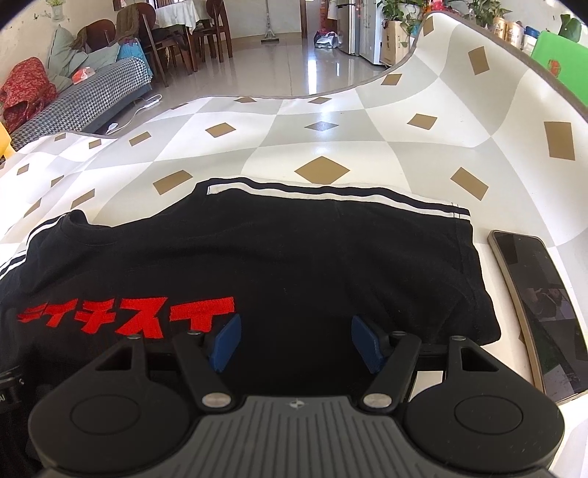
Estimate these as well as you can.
[INFO] the spot at pixel (132, 164) compared to the red lettering at (144, 312), nearer: the red lettering at (144, 312)
[INFO] the spot at pixel (214, 217) depth from viewpoint: 21.9 cm
[INFO] lens-to-spot at pixel (162, 327) distance: 14.5 cm
[INFO] sensor-to-spot at pixel (114, 167) distance: 37.4 cm
[INFO] camera depth of the spot at pixel (294, 138): 38.6 cm
[INFO] nearer item, the spot at pixel (178, 328) vs the spot at pixel (474, 124): the spot at pixel (178, 328)
